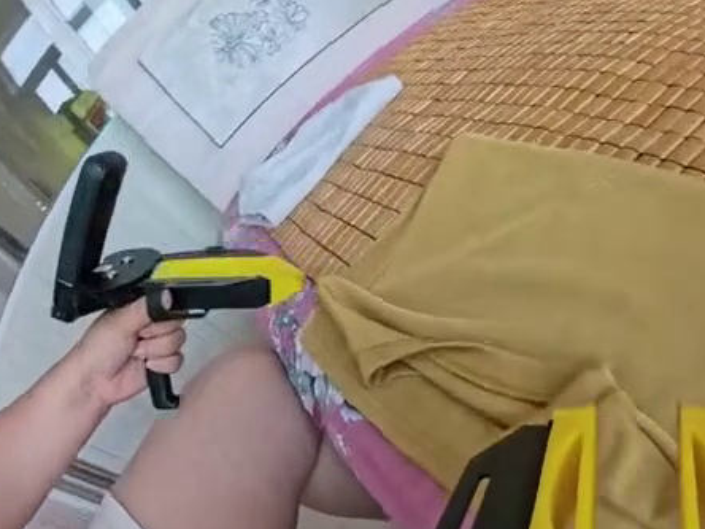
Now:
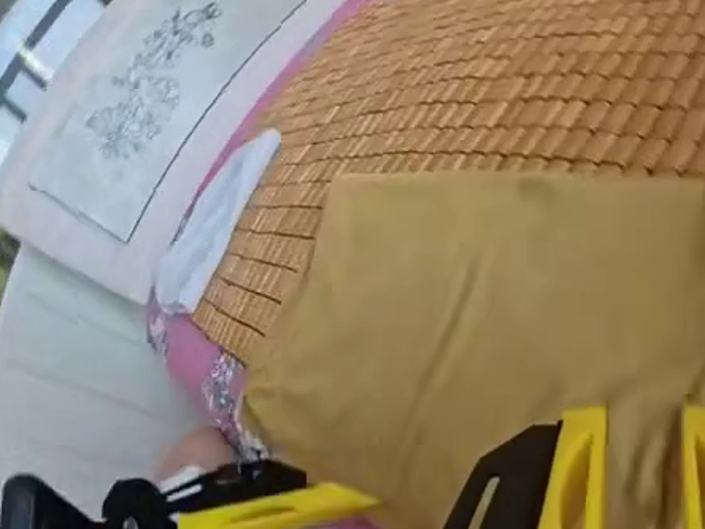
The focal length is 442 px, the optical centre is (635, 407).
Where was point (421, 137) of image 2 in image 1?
[554, 117]
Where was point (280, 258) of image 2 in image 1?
[382, 196]
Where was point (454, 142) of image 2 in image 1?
[589, 129]
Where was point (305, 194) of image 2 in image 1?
[421, 143]
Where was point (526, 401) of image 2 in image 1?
[629, 394]
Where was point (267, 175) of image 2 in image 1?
[381, 118]
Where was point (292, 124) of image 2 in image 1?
[416, 78]
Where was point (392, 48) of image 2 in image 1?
[531, 29]
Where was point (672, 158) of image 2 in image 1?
out of view
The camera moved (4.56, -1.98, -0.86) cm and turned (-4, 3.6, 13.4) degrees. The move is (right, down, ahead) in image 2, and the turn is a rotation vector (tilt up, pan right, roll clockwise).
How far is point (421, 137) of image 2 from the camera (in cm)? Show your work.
In image 1: (554, 117)
Lens distortion: too large to triangulate
Depth ≈ 40.0 cm
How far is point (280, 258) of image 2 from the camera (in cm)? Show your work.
In image 1: (382, 196)
Lens distortion: too large to triangulate
Depth ≈ 41.7 cm
